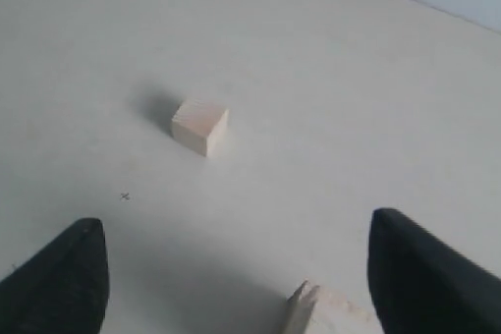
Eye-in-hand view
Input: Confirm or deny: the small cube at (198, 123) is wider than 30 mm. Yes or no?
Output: yes
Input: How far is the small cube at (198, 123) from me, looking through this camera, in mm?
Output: 438 mm.
